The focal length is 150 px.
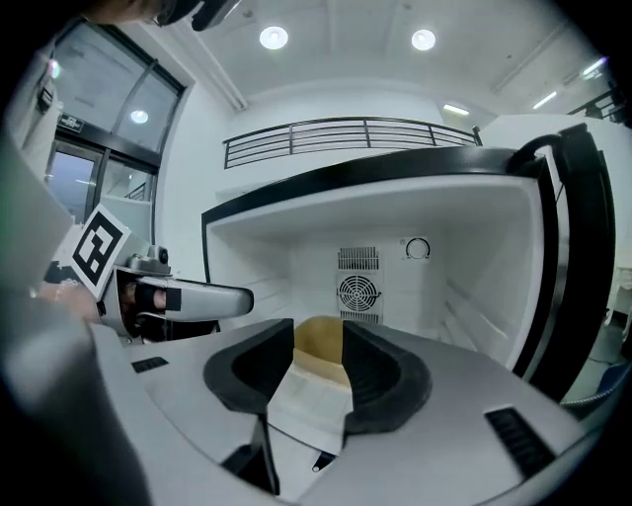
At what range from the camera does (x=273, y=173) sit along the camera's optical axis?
101.03 inches

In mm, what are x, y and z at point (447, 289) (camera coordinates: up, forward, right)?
(-70, 208, 227)

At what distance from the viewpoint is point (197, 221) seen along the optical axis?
2.297 meters

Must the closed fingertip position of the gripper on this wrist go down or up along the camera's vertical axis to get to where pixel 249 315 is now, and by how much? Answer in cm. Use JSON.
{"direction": "down", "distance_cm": 7.9}

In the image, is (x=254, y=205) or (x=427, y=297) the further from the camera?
(x=427, y=297)

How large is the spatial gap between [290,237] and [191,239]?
2.779 metres

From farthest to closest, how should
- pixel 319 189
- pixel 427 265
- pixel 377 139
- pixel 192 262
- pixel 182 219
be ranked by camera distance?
pixel 377 139 → pixel 192 262 → pixel 182 219 → pixel 427 265 → pixel 319 189

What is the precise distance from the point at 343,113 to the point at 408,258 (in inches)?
138.74

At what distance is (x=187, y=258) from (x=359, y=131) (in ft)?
12.874

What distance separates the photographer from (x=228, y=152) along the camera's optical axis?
277.2 centimetres

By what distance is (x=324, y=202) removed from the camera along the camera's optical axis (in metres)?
0.116

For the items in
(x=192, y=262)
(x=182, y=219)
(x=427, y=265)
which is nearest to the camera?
(x=427, y=265)

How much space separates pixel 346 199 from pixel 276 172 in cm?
292.1

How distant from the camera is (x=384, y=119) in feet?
7.549

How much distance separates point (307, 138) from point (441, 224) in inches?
126.53

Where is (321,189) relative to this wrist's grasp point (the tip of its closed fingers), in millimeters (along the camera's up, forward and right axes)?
(101, 7, 10)

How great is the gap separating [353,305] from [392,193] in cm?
27.7

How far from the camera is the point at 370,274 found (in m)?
0.300

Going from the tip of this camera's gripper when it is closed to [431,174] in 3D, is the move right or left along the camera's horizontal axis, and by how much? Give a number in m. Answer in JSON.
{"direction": "right", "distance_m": 0.081}

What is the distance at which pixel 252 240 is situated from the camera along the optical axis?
0.925 ft

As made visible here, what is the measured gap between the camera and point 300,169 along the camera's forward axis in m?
2.500

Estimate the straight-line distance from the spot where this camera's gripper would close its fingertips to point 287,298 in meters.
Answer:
0.287

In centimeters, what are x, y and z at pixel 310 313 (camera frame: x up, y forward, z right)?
(-17.1, 37.5, -2.0)

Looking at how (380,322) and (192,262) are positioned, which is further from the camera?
(192,262)

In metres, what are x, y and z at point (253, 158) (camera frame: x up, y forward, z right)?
(1.905, 2.725, -1.363)

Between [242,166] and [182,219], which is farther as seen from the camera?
[242,166]

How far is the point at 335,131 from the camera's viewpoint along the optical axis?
248.9 cm
